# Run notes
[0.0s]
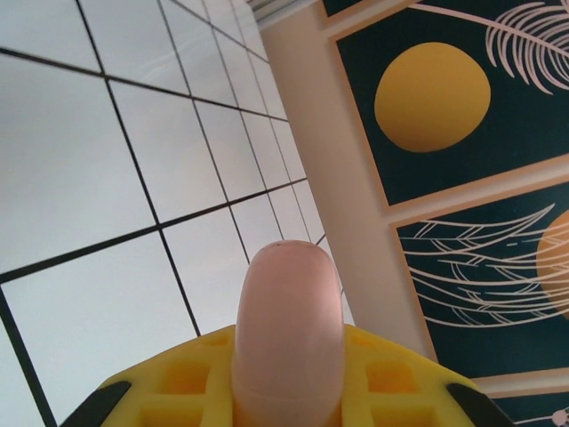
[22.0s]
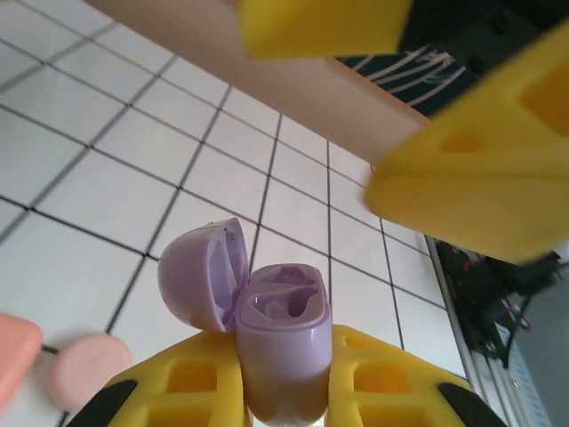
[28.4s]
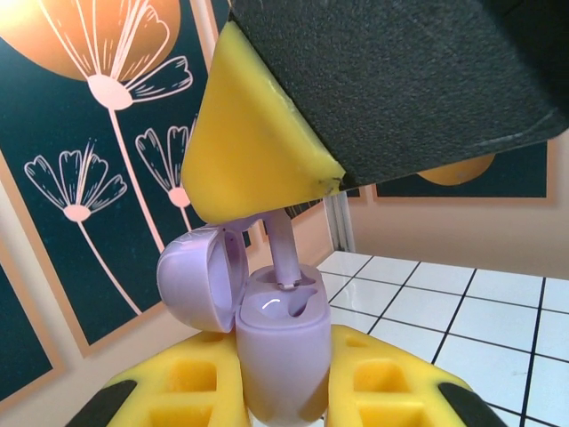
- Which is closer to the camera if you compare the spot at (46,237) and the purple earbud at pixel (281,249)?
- the purple earbud at pixel (281,249)
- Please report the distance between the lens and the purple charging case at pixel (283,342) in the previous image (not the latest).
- 6.6cm
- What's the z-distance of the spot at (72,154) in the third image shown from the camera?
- 42.3cm
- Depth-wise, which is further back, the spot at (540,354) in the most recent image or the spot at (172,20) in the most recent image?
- the spot at (172,20) in the most recent image
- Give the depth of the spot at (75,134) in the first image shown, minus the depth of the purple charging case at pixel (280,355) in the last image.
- 11.9cm
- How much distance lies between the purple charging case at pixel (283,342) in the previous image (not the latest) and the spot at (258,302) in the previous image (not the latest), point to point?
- 1.5cm
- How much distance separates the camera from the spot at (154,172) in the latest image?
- 50.6cm
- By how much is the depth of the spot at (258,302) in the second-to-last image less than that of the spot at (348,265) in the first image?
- 59.3cm
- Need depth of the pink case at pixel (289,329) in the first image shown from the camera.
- 5.9cm
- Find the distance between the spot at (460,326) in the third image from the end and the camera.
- 63.5cm
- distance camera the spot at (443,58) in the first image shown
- 57.0cm
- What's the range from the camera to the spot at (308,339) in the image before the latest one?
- 6.7cm
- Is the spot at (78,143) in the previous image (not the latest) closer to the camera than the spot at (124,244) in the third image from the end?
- no
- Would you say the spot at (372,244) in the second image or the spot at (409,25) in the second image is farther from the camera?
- the spot at (372,244) in the second image
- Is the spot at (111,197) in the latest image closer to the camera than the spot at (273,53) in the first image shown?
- yes
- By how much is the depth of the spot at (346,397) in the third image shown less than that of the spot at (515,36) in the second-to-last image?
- 4.5cm
